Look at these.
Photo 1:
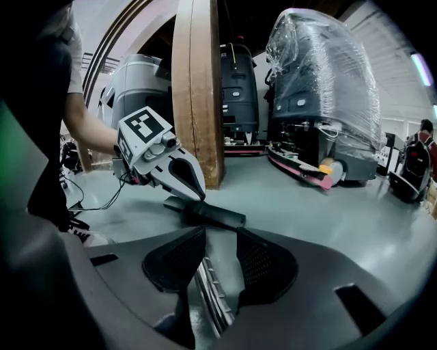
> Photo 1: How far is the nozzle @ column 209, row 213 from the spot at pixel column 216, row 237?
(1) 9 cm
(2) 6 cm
2
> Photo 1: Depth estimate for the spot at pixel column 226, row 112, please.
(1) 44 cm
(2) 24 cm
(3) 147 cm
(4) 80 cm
4
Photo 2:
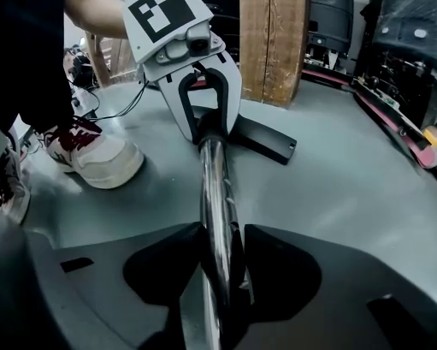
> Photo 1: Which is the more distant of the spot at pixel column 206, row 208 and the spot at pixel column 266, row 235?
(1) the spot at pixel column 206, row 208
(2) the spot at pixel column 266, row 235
1
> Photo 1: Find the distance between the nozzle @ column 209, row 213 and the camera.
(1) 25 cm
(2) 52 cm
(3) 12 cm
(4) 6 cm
1
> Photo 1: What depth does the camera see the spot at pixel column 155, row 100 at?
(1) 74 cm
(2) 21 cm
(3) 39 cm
3
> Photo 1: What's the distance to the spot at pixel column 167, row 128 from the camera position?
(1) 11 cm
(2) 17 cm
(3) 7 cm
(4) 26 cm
2
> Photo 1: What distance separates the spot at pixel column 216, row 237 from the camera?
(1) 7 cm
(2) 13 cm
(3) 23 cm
3
